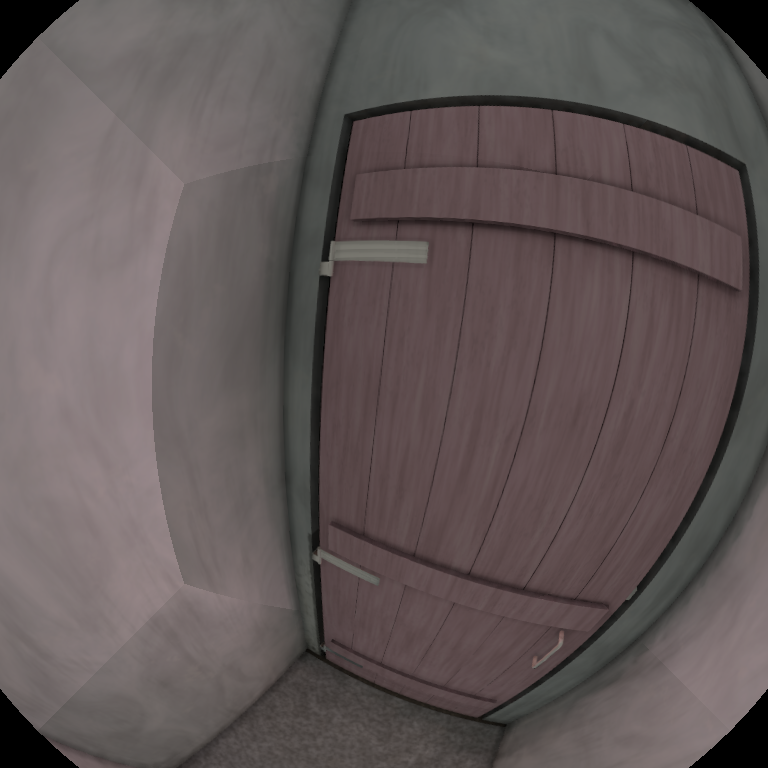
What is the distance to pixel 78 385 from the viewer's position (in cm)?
25.7

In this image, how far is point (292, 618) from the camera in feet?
2.940

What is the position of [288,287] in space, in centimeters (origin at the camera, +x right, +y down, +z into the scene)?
(-21.5, -21.7, 61.7)

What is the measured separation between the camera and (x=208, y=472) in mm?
513

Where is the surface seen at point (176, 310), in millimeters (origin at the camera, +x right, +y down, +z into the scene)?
(-341, -121, 392)

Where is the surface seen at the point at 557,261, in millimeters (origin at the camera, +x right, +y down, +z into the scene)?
(270, -191, 378)

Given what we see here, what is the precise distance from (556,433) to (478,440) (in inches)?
5.45

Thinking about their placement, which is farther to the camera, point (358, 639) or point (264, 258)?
point (358, 639)

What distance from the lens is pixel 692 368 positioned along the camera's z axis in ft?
0.966

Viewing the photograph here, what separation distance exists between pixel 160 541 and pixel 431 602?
65.9 centimetres

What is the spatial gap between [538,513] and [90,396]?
0.772 metres

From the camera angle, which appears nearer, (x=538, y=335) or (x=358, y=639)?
(x=538, y=335)

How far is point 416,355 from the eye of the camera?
51.7cm

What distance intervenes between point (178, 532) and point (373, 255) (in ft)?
2.213

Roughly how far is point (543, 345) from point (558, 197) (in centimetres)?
24.1

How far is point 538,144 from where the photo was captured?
334 mm

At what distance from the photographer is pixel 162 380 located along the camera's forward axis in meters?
0.395

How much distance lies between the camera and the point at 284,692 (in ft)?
2.555

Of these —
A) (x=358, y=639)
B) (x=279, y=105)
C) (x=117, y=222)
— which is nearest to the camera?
(x=117, y=222)

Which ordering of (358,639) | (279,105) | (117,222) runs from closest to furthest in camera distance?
(117,222) < (279,105) < (358,639)

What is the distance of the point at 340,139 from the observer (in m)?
0.490

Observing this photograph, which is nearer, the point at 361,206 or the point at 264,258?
the point at 361,206

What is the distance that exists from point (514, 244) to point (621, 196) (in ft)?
0.689
